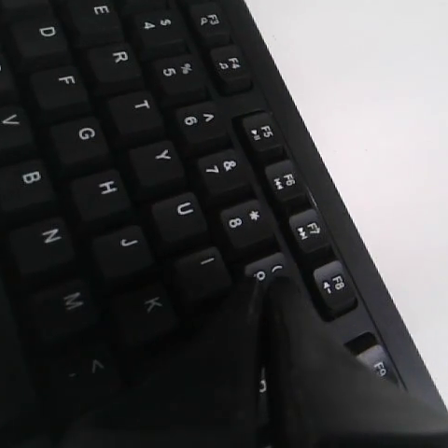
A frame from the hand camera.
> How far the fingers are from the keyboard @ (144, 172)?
about 63 millimetres
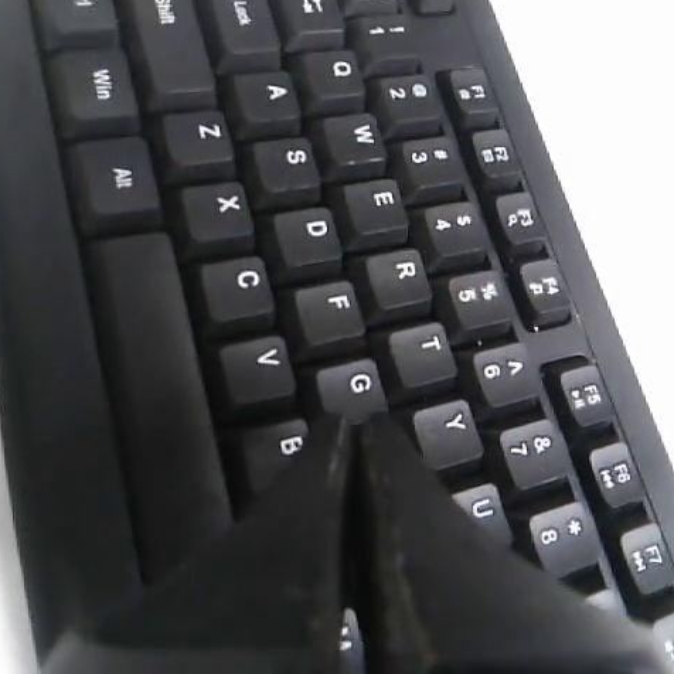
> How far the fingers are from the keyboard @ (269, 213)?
about 75 millimetres
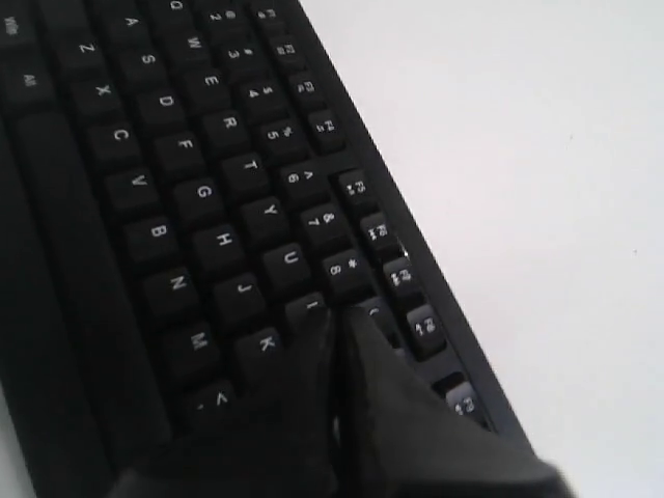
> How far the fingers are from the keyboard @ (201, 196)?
about 87 millimetres
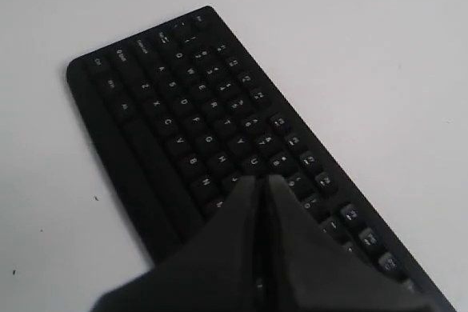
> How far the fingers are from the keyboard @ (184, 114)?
about 198 millimetres
